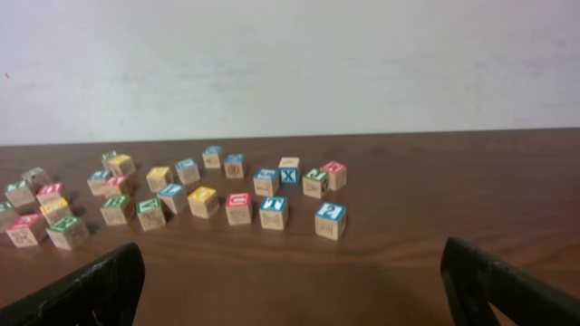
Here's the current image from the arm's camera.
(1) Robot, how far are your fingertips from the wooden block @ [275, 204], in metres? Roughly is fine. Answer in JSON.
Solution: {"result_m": 0.29}
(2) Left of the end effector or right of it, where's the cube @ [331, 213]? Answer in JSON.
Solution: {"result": "right"}
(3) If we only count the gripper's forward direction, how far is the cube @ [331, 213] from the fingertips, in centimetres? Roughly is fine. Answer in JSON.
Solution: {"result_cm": 23}
